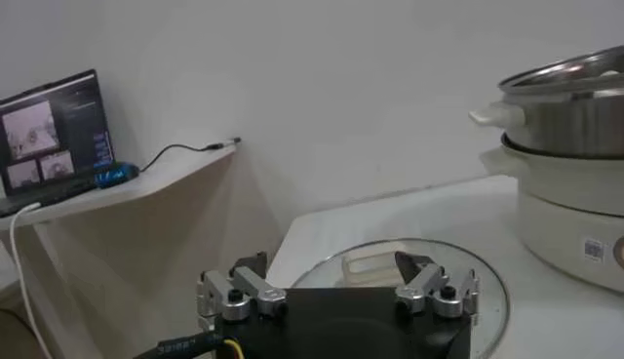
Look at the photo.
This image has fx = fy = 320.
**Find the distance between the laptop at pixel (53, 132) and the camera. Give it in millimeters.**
800 mm.

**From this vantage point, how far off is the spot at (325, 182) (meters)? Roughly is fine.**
0.77 m.

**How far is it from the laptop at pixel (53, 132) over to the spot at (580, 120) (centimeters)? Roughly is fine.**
104 cm.

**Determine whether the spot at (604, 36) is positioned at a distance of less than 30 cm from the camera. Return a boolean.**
False

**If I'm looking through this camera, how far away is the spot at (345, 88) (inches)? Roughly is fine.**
28 in.

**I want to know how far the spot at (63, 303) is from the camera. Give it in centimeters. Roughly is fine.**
86 cm.

